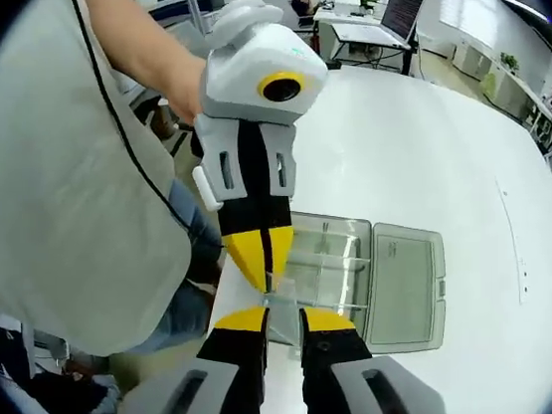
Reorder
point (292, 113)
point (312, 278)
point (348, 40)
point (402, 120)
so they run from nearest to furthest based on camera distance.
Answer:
1. point (292, 113)
2. point (312, 278)
3. point (402, 120)
4. point (348, 40)

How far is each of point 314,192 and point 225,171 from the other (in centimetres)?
22.0

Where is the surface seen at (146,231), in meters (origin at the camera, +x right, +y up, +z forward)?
(-0.158, -0.029, 0.220)

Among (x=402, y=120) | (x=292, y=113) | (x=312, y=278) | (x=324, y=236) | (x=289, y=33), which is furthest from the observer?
(x=402, y=120)

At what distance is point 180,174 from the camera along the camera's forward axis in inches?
55.96

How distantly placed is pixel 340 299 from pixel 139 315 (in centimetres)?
26.5

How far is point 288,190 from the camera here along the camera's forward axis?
156 mm

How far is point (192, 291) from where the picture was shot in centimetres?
48.0

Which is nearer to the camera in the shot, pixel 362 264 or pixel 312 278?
pixel 362 264

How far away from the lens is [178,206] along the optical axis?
0.363 m

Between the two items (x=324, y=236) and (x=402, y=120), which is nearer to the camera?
(x=324, y=236)

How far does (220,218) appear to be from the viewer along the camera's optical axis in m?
0.135

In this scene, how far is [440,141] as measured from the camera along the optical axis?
36.3 centimetres

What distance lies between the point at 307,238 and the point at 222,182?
19.5 centimetres

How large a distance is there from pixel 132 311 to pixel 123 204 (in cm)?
13.1

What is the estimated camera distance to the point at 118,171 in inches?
6.90

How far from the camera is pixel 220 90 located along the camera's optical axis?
0.334 ft

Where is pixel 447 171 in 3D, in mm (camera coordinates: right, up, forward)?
(350, 76, 320)

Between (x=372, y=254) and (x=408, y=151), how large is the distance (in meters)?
0.263

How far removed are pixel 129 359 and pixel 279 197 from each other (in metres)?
1.490

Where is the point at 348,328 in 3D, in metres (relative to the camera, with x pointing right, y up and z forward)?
(0.032, -0.053, 0.077)

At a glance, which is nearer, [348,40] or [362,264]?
[362,264]

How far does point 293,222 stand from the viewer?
28.4 cm
